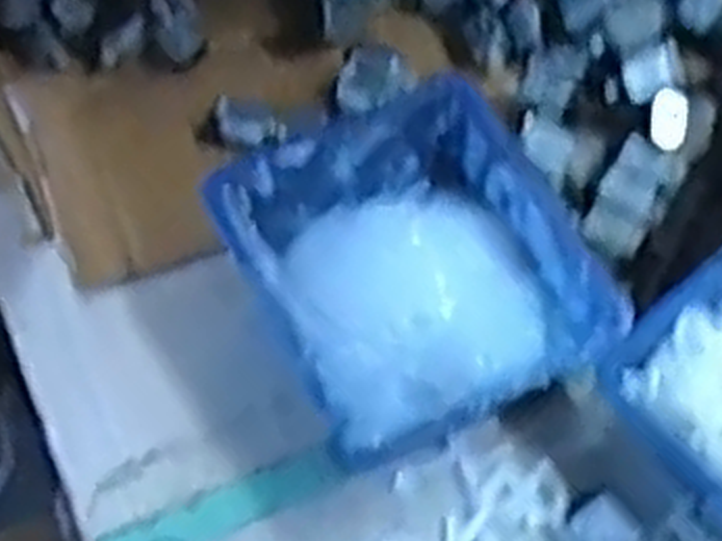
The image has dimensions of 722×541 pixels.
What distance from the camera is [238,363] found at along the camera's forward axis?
0.499 m

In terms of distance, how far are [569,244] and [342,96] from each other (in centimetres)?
12.0

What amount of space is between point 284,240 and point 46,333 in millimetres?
94

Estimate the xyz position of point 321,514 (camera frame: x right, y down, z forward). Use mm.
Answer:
(-13, 84, 463)

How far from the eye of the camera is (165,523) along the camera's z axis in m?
0.467

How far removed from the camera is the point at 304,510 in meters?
0.465

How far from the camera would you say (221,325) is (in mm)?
506

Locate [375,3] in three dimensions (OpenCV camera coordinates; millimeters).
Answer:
(7, -119, 601)

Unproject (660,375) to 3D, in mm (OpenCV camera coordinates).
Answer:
(98, 34, 436)

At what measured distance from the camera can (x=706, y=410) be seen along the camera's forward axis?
0.428 metres

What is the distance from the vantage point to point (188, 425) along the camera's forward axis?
49.1 centimetres

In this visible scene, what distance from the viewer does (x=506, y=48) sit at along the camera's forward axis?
0.572 m

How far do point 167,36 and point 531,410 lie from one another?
0.231 meters

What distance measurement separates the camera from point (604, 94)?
1.776ft

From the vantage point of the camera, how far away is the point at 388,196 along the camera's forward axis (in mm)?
509
